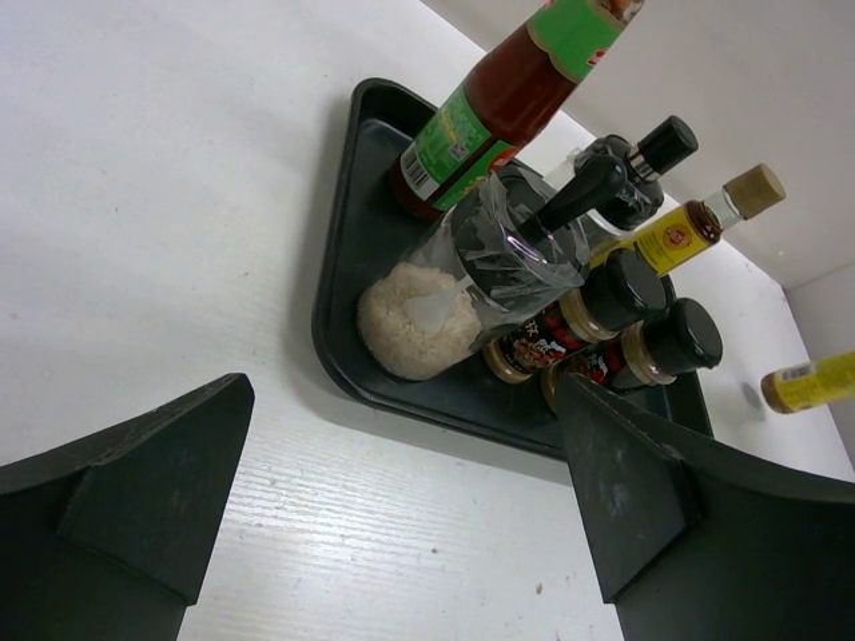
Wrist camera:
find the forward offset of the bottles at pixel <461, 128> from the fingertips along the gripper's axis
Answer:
192 mm.
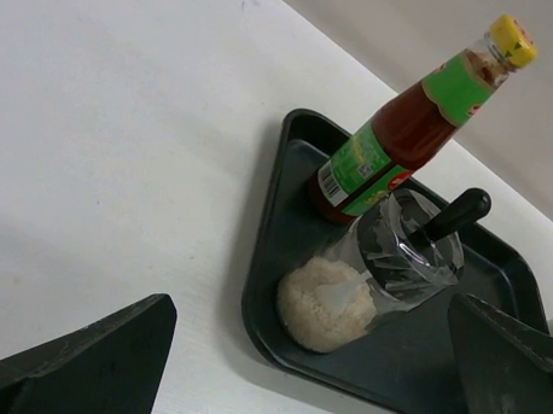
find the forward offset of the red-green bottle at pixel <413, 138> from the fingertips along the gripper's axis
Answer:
182 mm.
